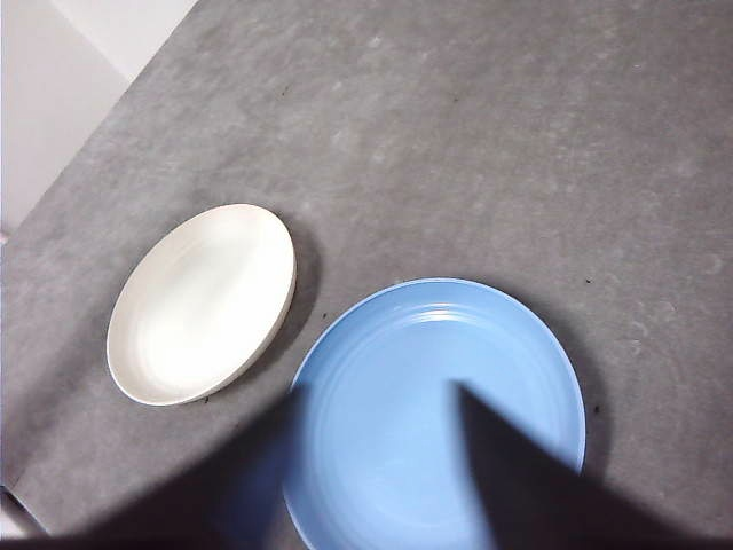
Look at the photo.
**Question:** Locate the blue plate with one point.
**Answer:** (424, 390)

**Question:** How far off is the white plate near (205, 304) from the point at (561, 110), in mm?
**Answer:** About 357 millimetres apart.

**Question:** What's the length of the vector from the point at (679, 520) to the point at (561, 80), in mm?
**Answer:** Around 343 millimetres.

